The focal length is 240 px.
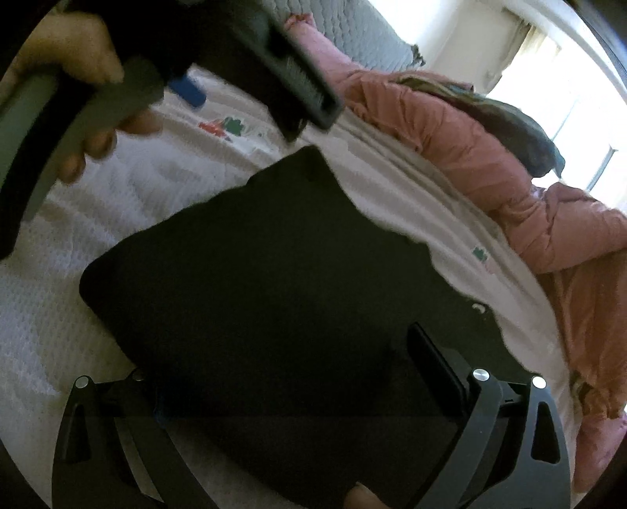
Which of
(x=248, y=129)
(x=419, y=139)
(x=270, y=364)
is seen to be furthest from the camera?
(x=419, y=139)

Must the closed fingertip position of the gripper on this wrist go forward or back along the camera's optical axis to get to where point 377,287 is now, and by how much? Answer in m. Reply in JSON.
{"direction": "forward", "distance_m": 0.027}

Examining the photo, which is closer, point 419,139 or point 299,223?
point 299,223

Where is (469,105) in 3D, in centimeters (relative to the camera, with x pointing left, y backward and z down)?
(-38.3, -39.9, -36.8)

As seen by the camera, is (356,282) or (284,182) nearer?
(356,282)

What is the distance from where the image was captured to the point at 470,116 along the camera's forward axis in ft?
1.337

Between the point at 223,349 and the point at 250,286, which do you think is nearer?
the point at 223,349

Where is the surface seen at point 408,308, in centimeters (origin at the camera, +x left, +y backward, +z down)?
(-6.8, -15.7, 3.6)

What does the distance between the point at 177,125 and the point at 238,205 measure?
0.169 meters

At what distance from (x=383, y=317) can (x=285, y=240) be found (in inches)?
2.99

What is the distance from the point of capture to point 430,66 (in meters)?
1.768

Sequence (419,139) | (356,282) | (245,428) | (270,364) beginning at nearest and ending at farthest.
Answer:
(245,428)
(270,364)
(356,282)
(419,139)

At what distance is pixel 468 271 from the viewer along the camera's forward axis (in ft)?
0.891

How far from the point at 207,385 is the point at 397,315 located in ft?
0.392

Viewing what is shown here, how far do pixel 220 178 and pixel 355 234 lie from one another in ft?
0.393

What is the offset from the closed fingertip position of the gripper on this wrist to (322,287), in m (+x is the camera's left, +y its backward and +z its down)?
(-0.005, -0.005, -0.020)

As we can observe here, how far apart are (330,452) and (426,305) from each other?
0.130m

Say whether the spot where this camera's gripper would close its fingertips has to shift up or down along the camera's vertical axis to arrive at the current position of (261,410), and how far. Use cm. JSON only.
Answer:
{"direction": "down", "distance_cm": 2.6}

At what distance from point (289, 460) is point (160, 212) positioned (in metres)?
0.157

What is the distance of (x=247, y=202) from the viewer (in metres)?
0.148

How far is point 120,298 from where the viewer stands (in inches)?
3.10

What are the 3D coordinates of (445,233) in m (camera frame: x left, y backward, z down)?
(-0.194, -0.307, -0.035)

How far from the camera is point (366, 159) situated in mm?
371

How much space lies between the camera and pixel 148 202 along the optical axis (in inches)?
5.24

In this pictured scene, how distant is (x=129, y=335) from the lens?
0.075 m

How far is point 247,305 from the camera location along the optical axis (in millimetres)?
108

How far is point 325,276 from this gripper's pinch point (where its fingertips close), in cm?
2.9
